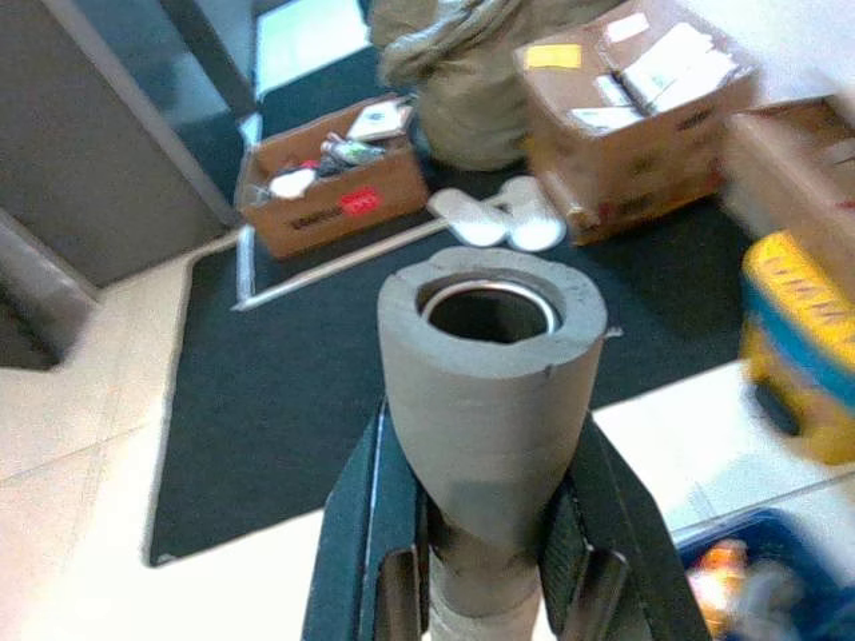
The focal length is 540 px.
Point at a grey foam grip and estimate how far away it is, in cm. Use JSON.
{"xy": [488, 414], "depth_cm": 6.1}
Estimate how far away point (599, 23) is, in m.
1.043
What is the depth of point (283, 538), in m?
0.936
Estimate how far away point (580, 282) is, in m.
0.072
